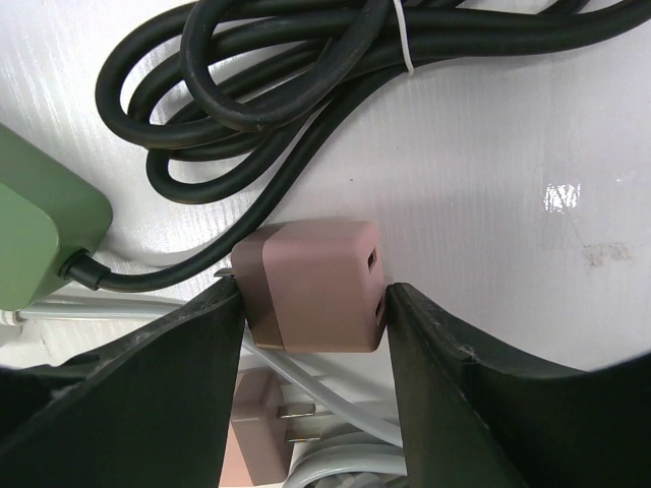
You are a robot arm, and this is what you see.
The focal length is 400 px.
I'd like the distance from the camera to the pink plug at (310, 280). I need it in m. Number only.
0.125
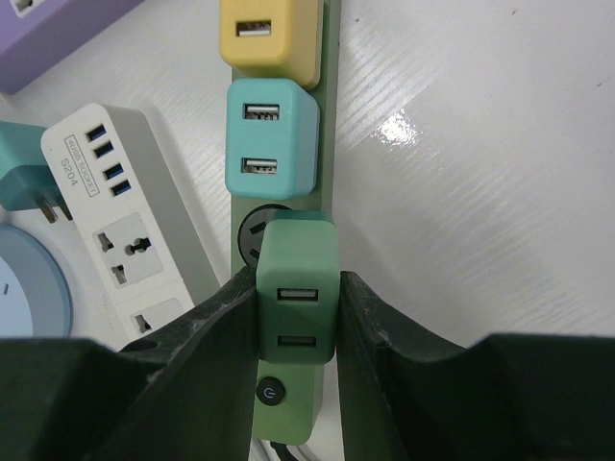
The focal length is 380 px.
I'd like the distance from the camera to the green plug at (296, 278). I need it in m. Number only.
0.113
